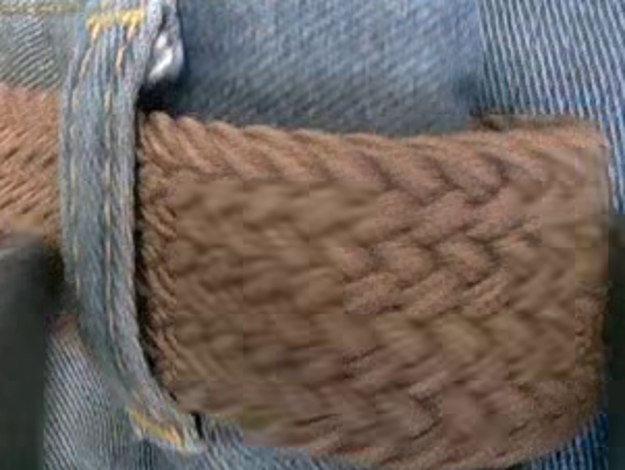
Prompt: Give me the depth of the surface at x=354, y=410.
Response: About 8.3 centimeters from the camera.

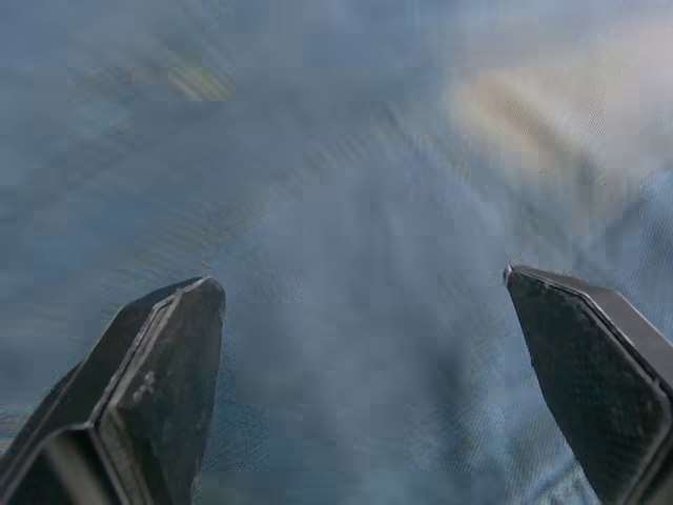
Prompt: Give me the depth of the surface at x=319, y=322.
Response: About 13.9 centimeters from the camera.

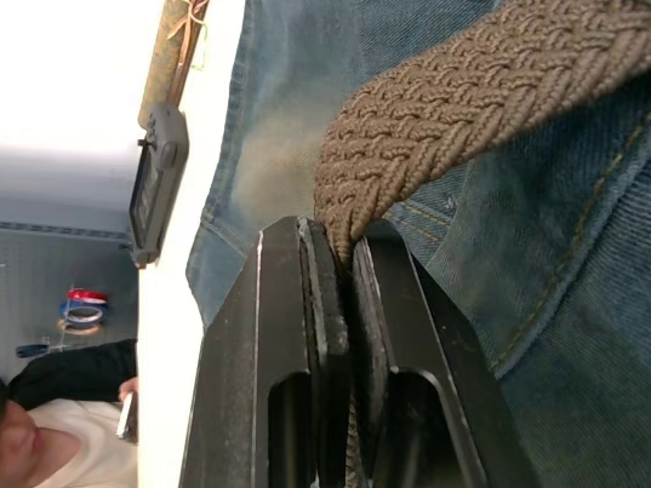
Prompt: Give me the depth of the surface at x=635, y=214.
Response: About 8.4 centimeters from the camera.

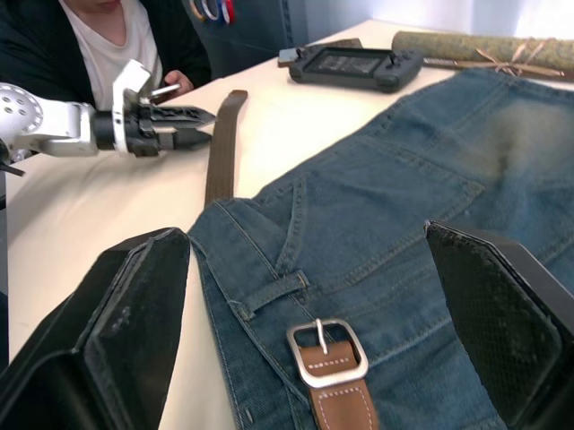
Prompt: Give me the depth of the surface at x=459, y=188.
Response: About 31.4 centimeters from the camera.

